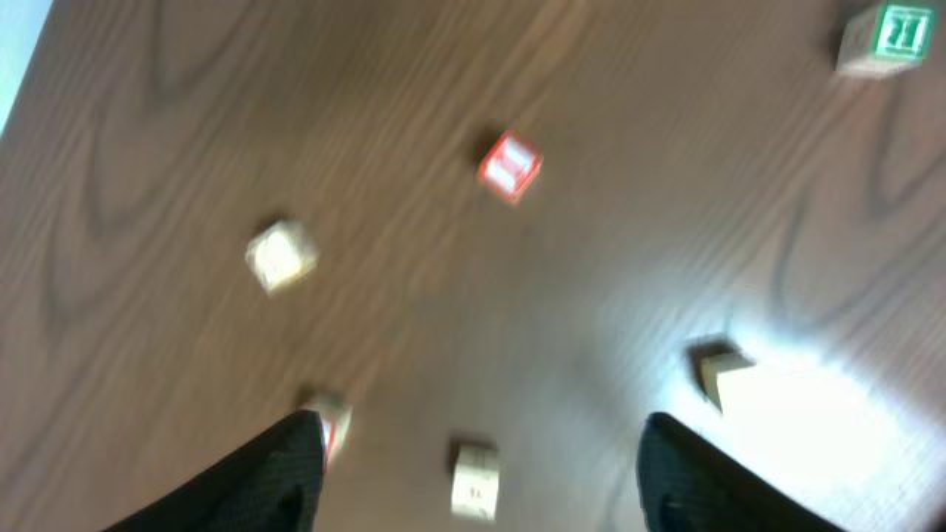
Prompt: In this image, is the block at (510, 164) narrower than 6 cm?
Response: yes

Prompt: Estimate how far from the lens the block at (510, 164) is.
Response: around 30.1 cm

